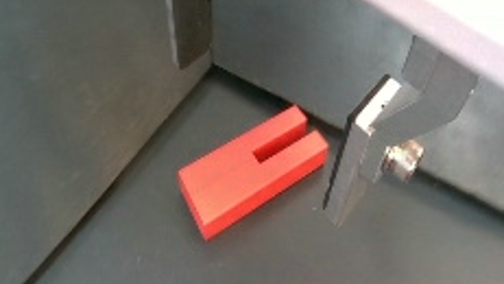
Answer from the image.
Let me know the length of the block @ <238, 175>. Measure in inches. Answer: 4.0in
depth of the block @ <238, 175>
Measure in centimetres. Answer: 23.1cm
